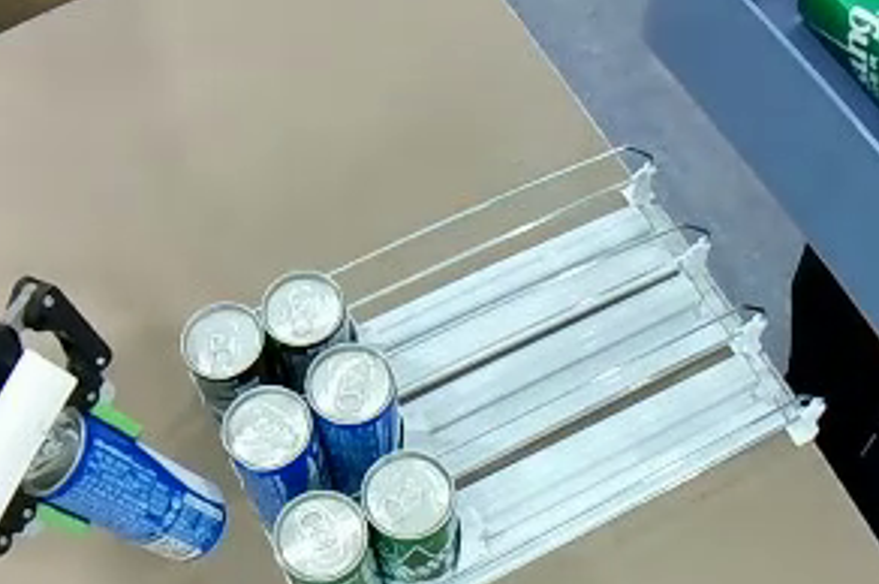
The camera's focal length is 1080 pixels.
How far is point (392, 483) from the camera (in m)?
0.591
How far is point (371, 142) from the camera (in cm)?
85.1
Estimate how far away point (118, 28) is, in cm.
89.5
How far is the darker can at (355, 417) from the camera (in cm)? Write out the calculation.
True span ~ 4.6 cm
Edge pixels: (317, 427), (396, 407)
Span in pixels = sqrt((396 - 317)**2 + (427 - 407)**2) = 81 px
Depth = focal length * true span / span in pixels = 1080 * 4.6 / 81 = 61.3 cm
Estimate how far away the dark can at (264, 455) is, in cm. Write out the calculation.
True span ~ 4.8 cm
Edge pixels: (236, 470), (311, 432)
Span in pixels = sqrt((311 - 236)**2 + (470 - 432)**2) = 84 px
Depth = focal length * true span / span in pixels = 1080 * 4.8 / 84 = 61.7 cm
